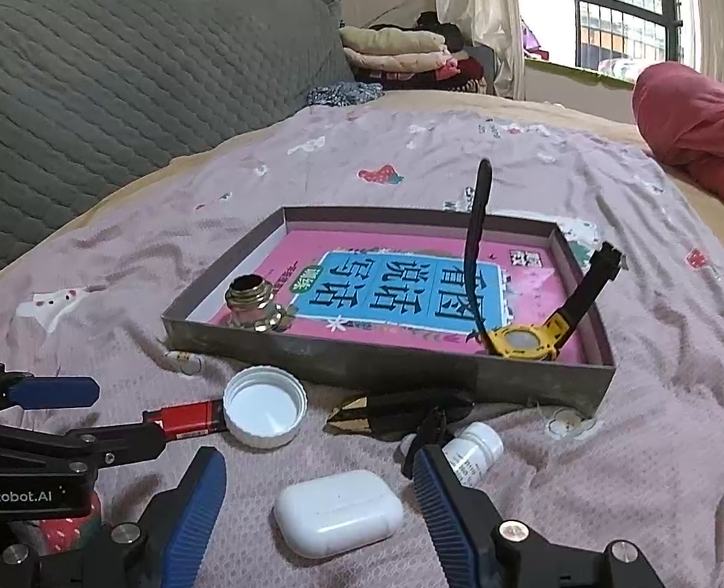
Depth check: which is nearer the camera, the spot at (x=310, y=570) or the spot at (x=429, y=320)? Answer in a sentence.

When the spot at (x=310, y=570) and the spot at (x=429, y=320) are compared by distance to the camera, the closer is the spot at (x=310, y=570).

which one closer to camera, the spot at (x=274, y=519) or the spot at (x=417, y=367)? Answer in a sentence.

Between the spot at (x=274, y=519) and the spot at (x=417, y=367), the lens is nearest to the spot at (x=274, y=519).

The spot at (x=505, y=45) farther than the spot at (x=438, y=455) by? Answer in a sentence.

The additional distance from the camera to the spot at (x=505, y=45), beyond the spot at (x=438, y=455), is 207.3 centimeters.

